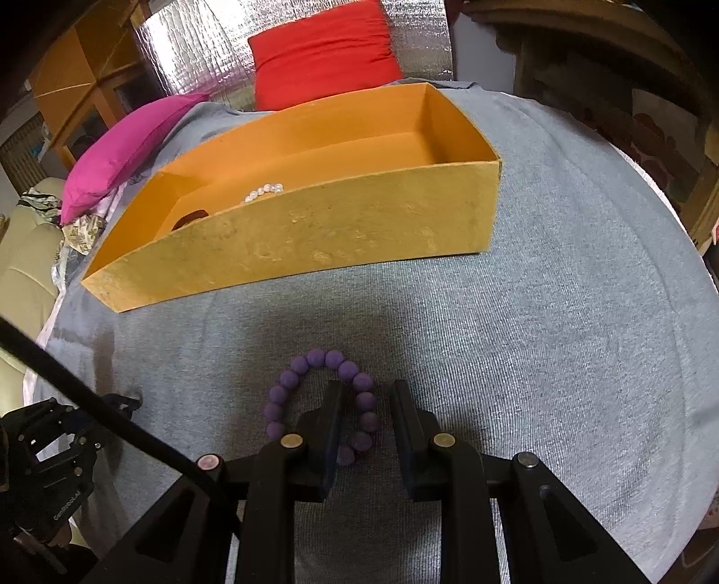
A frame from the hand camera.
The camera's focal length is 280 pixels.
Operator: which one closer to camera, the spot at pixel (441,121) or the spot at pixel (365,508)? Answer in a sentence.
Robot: The spot at pixel (365,508) is nearer the lens.
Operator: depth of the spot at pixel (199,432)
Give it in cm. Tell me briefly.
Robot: 13 cm or so.
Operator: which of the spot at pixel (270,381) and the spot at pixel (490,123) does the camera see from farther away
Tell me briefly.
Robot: Farther: the spot at pixel (490,123)
